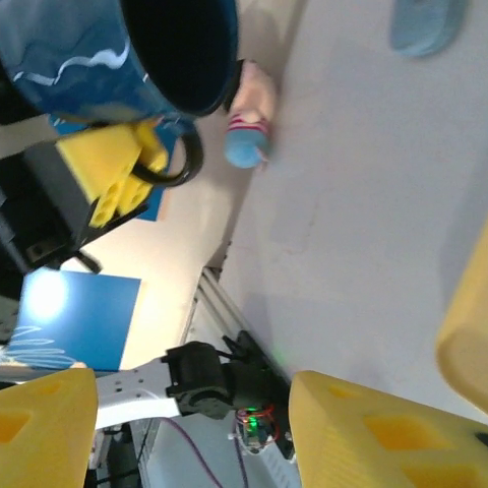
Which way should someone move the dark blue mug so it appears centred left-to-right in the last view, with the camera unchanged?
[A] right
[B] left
A
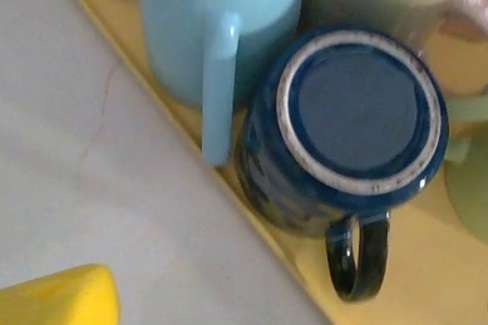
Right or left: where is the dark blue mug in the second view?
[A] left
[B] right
B
